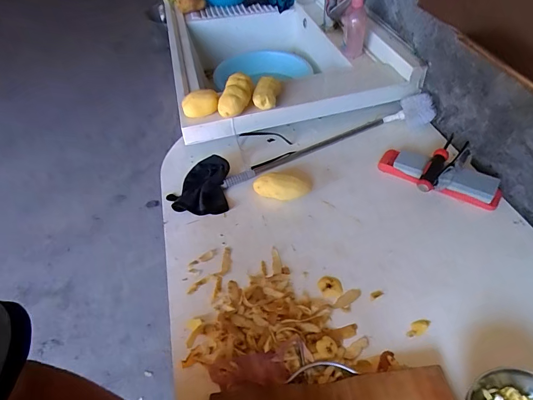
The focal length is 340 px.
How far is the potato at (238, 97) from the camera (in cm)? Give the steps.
Edge pixels: (244, 74), (224, 117)
Physical span ≈ 11.5 cm
Span in pixels = √((244 - 224)² + (117 - 74)²) = 47 px
Depth = focal length · physical span / span in pixels = 340 · 11.5 / 47 = 83.2 cm
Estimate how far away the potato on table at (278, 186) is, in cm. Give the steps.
Edge pixels: (254, 180), (310, 191)
Physical span ≈ 12.5 cm
Span in pixels = √((310 - 254)² + (191 - 180)²) = 57 px
Depth = focal length · physical span / span in pixels = 340 · 12.5 / 57 = 74.6 cm
